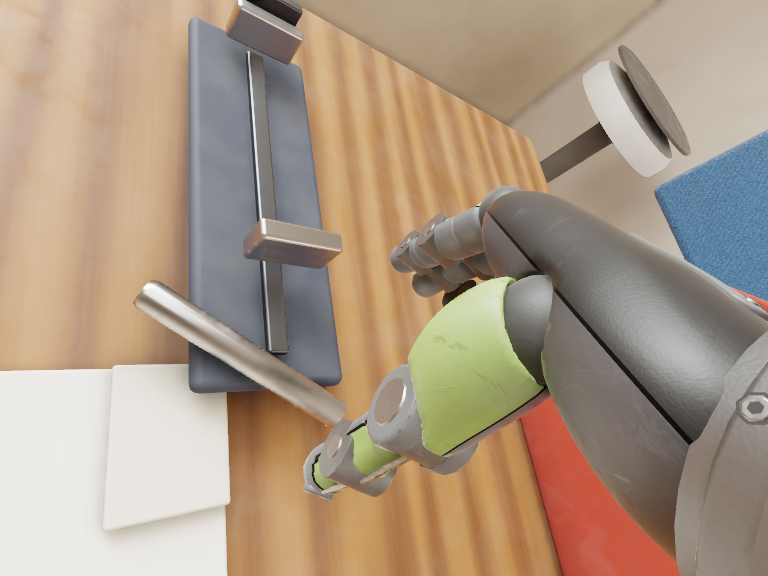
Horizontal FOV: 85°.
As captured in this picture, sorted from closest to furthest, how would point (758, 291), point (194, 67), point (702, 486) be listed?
1. point (702, 486)
2. point (194, 67)
3. point (758, 291)

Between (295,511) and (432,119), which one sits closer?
(295,511)

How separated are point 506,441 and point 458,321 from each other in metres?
0.368

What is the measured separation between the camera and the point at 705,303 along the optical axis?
0.065 m

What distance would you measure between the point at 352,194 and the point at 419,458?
1.110 feet

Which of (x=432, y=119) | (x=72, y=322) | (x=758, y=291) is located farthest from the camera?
(x=758, y=291)

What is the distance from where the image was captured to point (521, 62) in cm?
222.8

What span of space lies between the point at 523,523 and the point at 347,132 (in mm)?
424

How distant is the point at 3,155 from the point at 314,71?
11.85 inches

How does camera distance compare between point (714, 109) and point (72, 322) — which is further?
point (714, 109)

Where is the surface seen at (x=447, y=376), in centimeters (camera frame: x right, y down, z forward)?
(1.4, 2.0, 9.2)

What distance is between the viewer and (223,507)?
23.6cm

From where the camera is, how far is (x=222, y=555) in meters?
0.227

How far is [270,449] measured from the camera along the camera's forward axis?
0.269 meters

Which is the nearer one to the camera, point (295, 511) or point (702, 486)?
point (702, 486)

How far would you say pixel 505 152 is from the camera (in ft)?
2.251

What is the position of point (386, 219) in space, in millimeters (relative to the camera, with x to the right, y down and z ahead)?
(3, -71, 431)

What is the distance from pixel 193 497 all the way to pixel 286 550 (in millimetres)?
70

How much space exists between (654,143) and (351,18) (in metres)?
1.348

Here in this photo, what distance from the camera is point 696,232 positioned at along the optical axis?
3.743 feet

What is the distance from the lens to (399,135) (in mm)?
507

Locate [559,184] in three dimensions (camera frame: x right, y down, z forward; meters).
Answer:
(0.986, -0.581, 2.338)

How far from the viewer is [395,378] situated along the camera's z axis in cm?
11.2
